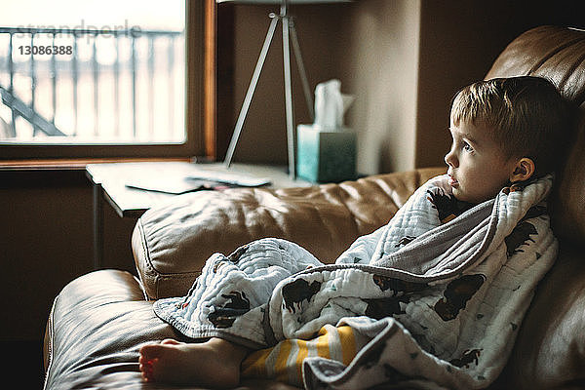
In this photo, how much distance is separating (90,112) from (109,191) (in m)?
0.86

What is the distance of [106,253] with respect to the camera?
266 centimetres

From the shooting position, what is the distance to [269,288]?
50.8 inches

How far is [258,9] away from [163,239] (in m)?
1.40

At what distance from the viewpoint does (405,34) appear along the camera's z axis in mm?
2262

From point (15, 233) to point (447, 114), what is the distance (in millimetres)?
1506

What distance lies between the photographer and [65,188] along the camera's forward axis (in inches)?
103

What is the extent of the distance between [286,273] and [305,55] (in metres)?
1.62

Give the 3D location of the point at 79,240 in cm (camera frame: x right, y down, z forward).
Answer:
(-75, 16, 265)

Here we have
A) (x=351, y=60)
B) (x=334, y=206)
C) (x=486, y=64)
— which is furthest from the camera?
(x=351, y=60)

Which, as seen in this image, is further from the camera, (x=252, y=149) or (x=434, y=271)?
(x=252, y=149)

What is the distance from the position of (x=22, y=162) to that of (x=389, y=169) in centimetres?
129

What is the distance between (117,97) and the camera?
2807 mm

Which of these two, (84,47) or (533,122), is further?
(84,47)

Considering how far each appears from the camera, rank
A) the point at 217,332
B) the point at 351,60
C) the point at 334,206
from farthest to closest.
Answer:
the point at 351,60, the point at 334,206, the point at 217,332

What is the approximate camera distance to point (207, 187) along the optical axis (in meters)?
2.11

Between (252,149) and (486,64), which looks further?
(252,149)

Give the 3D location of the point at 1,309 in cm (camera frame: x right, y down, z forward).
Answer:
(-101, 40, 262)

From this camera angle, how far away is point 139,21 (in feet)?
9.07

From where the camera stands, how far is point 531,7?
2240mm

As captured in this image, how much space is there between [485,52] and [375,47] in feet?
1.23

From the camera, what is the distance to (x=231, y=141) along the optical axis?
8.98ft

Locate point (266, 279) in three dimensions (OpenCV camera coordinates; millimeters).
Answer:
(-44, 145, 1295)
